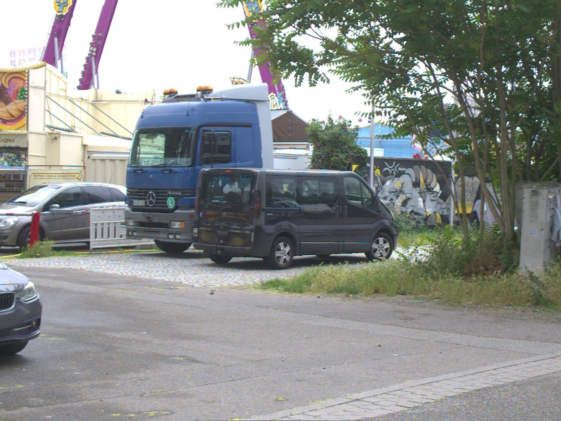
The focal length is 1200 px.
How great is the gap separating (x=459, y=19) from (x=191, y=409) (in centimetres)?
977

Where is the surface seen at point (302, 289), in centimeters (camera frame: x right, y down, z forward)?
(33, 118, 1806)

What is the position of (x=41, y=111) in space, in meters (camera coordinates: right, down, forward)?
(-6.64, -2.72, 33.33)

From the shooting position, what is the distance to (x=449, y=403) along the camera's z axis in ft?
30.3

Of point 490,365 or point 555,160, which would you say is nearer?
point 490,365

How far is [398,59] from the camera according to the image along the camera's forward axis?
17.5 metres

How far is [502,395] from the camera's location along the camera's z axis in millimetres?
9529

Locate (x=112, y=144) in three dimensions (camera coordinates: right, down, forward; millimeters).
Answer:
(-5014, -1978, 35892)

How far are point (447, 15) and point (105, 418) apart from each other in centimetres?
1032

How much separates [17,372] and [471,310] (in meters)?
6.81

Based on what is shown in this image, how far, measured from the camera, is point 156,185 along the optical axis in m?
26.2

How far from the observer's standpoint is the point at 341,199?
24.4 m

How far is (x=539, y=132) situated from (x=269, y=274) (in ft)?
19.4

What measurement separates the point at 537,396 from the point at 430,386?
90cm

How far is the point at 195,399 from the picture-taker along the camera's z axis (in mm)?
9467

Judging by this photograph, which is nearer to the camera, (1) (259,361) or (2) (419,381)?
(2) (419,381)

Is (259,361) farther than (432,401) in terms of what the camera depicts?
Yes

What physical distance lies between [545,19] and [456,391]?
283 inches

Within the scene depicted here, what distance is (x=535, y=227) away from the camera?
16.2 m

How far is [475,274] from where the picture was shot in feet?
57.9

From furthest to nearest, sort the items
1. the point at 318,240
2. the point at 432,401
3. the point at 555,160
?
the point at 318,240, the point at 555,160, the point at 432,401

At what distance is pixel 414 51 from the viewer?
17.0 metres

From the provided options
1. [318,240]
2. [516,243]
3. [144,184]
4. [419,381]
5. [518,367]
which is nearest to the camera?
[419,381]
